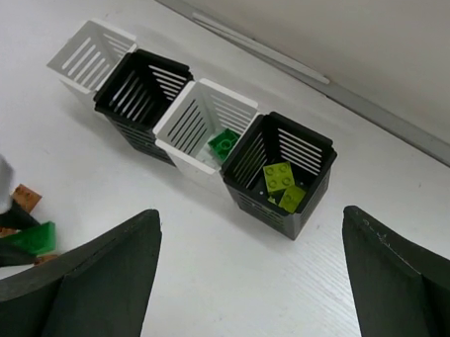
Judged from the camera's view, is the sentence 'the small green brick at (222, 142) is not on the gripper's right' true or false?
true
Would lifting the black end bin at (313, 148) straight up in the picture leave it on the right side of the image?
yes
